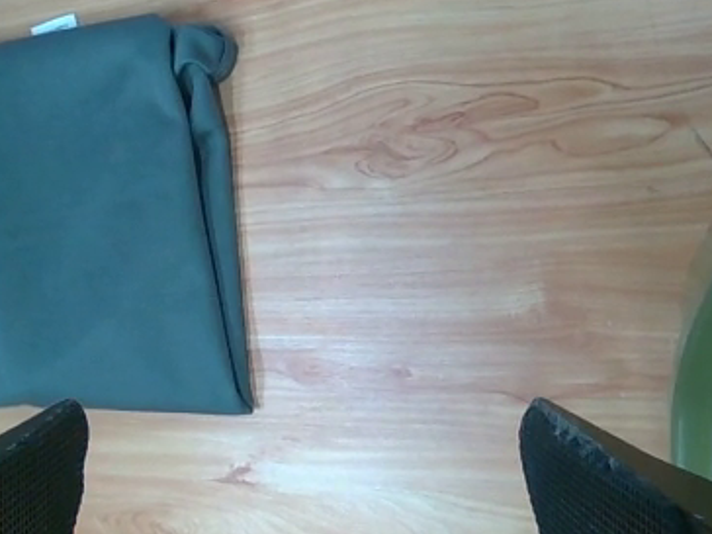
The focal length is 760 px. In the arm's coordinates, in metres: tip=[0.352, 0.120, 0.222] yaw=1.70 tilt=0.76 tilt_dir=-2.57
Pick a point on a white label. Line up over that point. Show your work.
White label: at (69, 20)
Going straight down, the gripper lands at: (483, 278)
Gap right in the image ≈ -0.212 m
Gap up in the image ≈ 0.122 m
Image right, in the arm's axes = (cos(yaw), sin(yaw)) = (cos(1.70), sin(1.70)) = (-0.129, 0.992)
Image up, in the arm's axes = (-sin(yaw), cos(yaw)) = (-0.992, -0.129)
Move = gap right * image right + gap up * image up = -0.212 * (-0.129, 0.992) + 0.122 * (-0.992, -0.129) = (-0.094, -0.226) m
Target = tip + move = (0.352, 0.120) + (-0.094, -0.226) = (0.258, -0.106) m
Distance to move = sqrt((-0.094)^2 + (-0.226)^2) = 0.245 m
Lined up to begin with (within 0.02 m)? 0.245 >= 0.02, so no
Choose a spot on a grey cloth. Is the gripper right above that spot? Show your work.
Grey cloth: at (59, 161)
Going straight down, the gripper lands at: (483, 278)
Gap right in the image ≈ -0.203 m
Gap up in the image ≈ 0.052 m
Image right, in the arm's axes = (cos(yaw), sin(yaw)) = (cos(1.70), sin(1.70)) = (-0.129, 0.992)
Image up, in the arm's axes = (-sin(yaw), cos(yaw)) = (-0.992, -0.129)
Move = gap right * image right + gap up * image up = -0.203 * (-0.129, 0.992) + 0.052 * (-0.992, -0.129) = (-0.025, -0.208) m
Target = tip + move = (0.352, 0.120) + (-0.025, -0.208) = (0.327, -0.088) m
Distance to move = sqrt((-0.025)^2 + (-0.208)^2) = 0.209 m
Lined up (within 0.02 m)? 0.209 >= 0.02, so no
